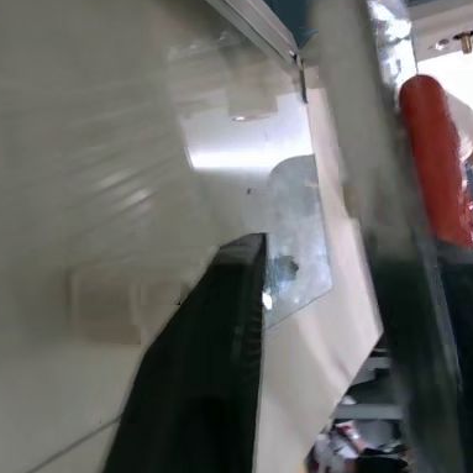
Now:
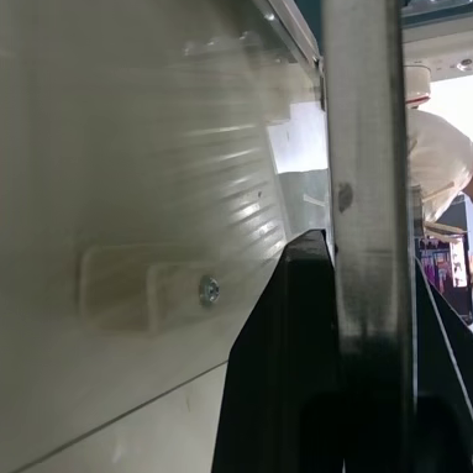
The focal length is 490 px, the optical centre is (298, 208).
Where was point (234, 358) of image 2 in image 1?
on the gripper
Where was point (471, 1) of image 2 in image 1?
out of view
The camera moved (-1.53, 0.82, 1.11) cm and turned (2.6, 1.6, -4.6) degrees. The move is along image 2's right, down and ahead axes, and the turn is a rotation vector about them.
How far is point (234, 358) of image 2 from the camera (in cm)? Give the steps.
Same point in image 1: it moves with the camera, so can't triangulate
Depth ≈ 6.5 cm
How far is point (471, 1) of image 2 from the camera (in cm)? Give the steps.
Same point in image 1: out of view, so can't triangulate
Depth ≈ 29.3 cm
